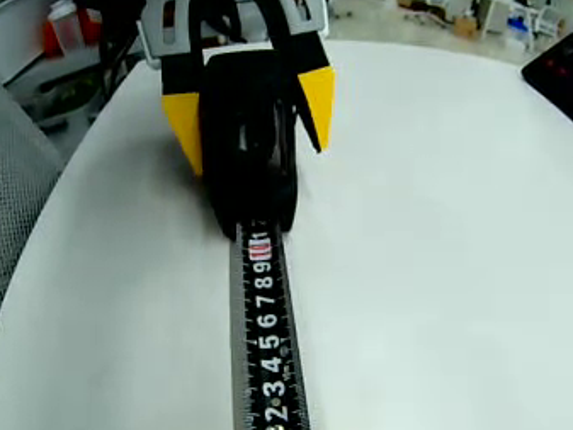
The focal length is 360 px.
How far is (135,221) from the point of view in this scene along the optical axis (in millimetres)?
203

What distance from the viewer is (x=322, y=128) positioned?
199 mm

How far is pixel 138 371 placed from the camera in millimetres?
133

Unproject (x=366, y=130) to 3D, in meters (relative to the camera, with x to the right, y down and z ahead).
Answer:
(0.064, -0.070, 0.281)

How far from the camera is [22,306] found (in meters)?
0.155

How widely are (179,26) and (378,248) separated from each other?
0.525 ft

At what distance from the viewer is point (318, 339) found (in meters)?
0.146

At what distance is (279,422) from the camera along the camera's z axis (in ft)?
0.363

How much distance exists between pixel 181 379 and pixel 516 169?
0.890 feet

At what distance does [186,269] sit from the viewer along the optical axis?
0.573ft

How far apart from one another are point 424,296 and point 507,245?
0.071 meters

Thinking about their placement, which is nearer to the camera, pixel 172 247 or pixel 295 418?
pixel 295 418

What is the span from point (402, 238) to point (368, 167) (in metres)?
0.069

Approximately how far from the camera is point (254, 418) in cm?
11.2

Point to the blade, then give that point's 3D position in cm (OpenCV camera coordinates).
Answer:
[267,344], at (-0.7, 5.1, 13.7)

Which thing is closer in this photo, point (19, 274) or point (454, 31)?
point (19, 274)

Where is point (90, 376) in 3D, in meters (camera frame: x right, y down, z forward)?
(-0.087, 0.069, 0.130)

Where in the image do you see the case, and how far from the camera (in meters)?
(249, 153), 0.181 meters

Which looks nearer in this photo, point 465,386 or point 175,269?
point 465,386
